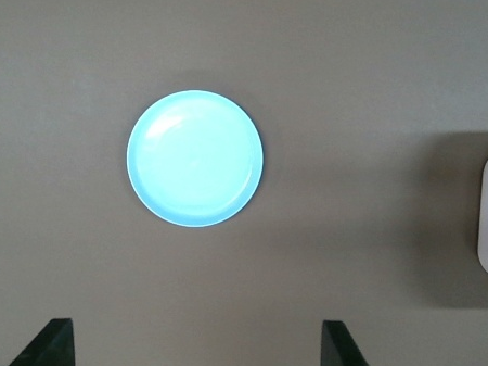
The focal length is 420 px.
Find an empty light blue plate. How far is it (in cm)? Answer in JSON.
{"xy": [194, 160], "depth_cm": 58.4}
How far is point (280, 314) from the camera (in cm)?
61.5
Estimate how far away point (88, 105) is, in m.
0.582
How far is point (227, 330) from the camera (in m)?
0.617
